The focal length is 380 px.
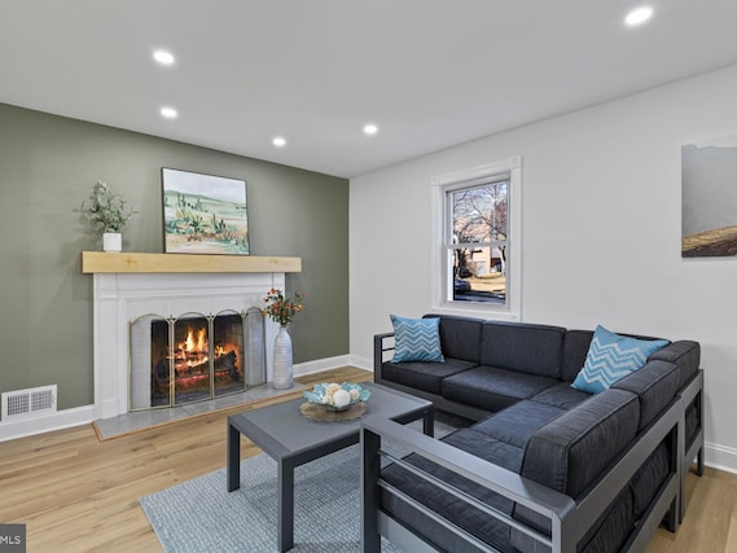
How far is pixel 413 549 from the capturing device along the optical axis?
142 cm

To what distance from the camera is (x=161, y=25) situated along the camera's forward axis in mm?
2028

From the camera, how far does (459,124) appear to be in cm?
351

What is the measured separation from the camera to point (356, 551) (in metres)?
1.78

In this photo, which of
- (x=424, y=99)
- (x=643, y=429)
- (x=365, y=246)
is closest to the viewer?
(x=643, y=429)

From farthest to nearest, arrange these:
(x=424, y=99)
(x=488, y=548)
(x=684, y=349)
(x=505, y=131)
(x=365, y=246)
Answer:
(x=365, y=246) → (x=505, y=131) → (x=424, y=99) → (x=684, y=349) → (x=488, y=548)

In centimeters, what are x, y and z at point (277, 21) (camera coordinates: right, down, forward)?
(-49, -137, 203)

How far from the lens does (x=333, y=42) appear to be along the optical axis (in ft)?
7.31

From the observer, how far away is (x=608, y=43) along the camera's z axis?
230cm

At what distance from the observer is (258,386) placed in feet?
13.7

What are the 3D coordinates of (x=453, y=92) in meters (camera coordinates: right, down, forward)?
(0.63, -1.37, 2.88)

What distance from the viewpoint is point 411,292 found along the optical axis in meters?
4.52

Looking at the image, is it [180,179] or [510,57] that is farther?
[180,179]

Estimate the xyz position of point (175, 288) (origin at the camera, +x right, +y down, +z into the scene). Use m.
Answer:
(-1.89, 0.11, 3.65)

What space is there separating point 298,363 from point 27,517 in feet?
9.68

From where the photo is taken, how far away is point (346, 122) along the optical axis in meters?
3.39

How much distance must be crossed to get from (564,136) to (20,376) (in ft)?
15.9

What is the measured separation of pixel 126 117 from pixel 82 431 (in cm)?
264

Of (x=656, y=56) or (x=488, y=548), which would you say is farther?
(x=656, y=56)

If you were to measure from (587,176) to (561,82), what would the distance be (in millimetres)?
824

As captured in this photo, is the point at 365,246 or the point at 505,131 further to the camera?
the point at 365,246

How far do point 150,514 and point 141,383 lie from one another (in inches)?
67.4

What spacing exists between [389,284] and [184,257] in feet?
7.74
